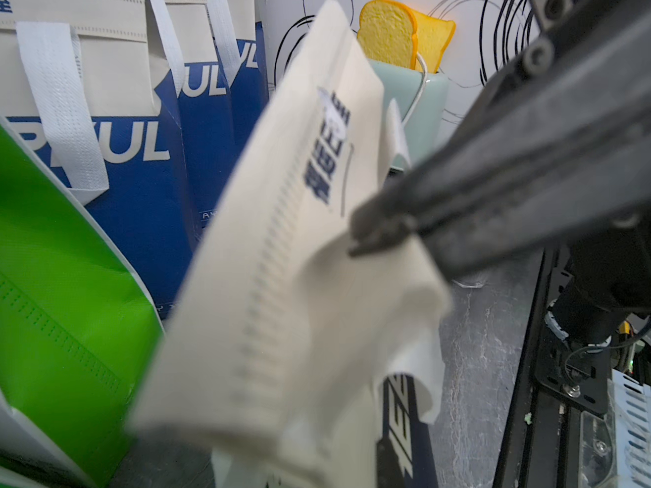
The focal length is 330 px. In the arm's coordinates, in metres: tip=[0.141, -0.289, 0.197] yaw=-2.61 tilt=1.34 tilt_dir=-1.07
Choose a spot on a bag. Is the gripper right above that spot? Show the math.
Bag: pixel (39, 368)
Going straight down, the gripper lands: below the image
Error right in the image ~ -0.163 m
Error up in the image ~ 0.060 m
Image right, in the arm's axes = (cos(yaw), sin(yaw)) = (cos(-2.61), sin(-2.61)) = (-0.862, -0.507)
Image up, in the arm's axes = (-sin(yaw), cos(yaw)) = (0.507, -0.862)
Move = error right * image right + error up * image up = -0.163 * (-0.862, -0.507) + 0.060 * (0.507, -0.862) = (0.171, 0.031) m
Goal = tip + move = (0.141, -0.289) + (0.171, 0.031) = (0.312, -0.258) m
Distance to move = sqrt(0.171**2 + 0.031**2) = 0.174 m
Lined up (within 0.02 m)? 0.174 >= 0.02, so no
